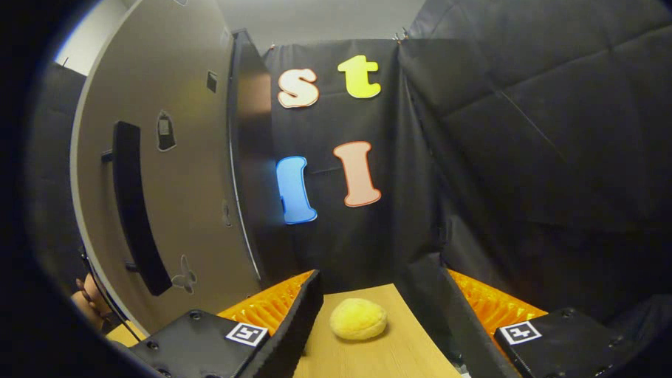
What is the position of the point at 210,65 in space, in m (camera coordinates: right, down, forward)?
(-0.243, -0.243, 0.331)

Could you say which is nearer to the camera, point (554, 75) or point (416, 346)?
point (554, 75)

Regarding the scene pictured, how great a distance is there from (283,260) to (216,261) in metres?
0.316

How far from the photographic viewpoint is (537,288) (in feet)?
1.368

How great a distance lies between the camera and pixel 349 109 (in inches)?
38.84

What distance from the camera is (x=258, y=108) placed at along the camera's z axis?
583 mm

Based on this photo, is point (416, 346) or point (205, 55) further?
point (416, 346)

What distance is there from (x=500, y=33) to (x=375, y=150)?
720mm

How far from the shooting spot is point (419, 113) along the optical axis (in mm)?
918

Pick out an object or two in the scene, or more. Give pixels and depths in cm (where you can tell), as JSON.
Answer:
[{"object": "open door", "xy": [186, 176], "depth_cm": 28.7}, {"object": "wooden table", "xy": [371, 369]}]

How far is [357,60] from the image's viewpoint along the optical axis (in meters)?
0.994

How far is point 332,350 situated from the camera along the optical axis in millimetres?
490

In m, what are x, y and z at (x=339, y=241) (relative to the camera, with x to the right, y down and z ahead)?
(0.009, 0.250, 0.964)

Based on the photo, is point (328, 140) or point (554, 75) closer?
point (554, 75)

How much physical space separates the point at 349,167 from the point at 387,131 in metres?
0.254

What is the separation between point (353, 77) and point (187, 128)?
911 millimetres

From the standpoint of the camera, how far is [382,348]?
1.538 feet

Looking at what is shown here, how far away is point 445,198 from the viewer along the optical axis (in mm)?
888
